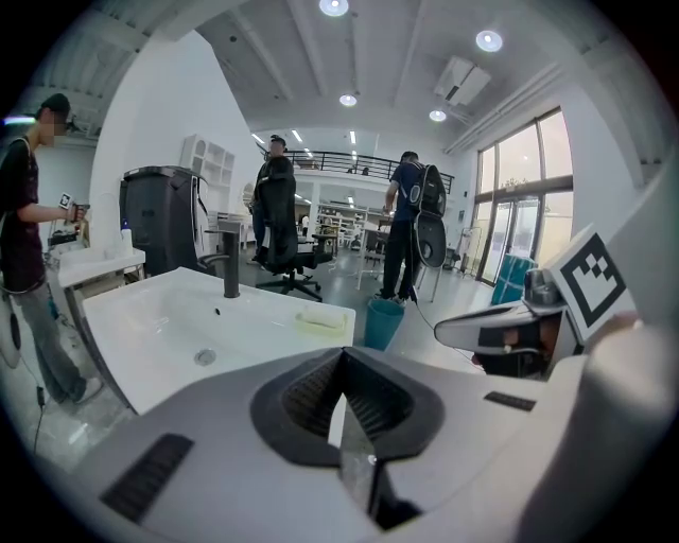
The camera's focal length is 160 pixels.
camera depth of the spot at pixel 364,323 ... 4.0 ft
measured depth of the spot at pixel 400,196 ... 4.2 ft
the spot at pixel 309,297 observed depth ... 4.9 ft
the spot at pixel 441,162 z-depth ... 15.8 ft
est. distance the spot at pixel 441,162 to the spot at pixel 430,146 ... 2.5 ft
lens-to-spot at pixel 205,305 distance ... 1.1 ft
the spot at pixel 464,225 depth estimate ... 14.6 ft
